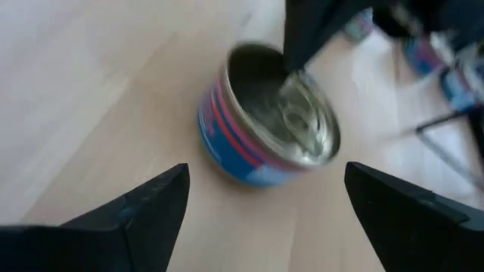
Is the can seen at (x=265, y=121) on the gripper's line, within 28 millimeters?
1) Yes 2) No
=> 1
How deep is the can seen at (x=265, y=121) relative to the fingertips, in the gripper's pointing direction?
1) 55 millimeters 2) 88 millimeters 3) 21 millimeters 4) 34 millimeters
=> 4
